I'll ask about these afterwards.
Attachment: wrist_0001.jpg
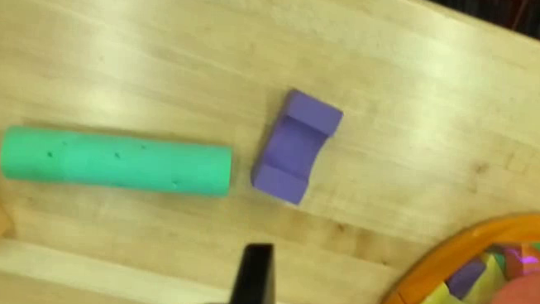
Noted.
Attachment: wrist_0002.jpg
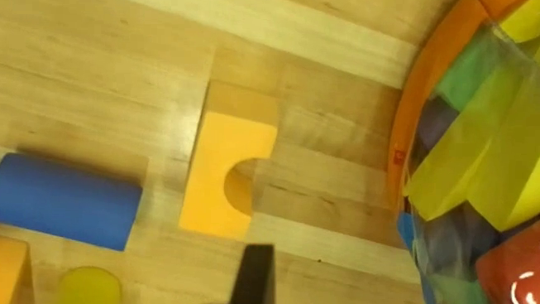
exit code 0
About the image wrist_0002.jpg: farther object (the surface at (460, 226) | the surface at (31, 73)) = surface at (31, 73)
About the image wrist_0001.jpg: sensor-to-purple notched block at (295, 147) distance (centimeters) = 44.3
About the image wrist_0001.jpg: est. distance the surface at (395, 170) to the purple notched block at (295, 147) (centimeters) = 9.0
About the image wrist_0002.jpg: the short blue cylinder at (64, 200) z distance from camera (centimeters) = 33.2
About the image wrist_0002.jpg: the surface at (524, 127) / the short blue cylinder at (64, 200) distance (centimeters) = 23.4
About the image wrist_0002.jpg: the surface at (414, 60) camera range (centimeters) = 33.1
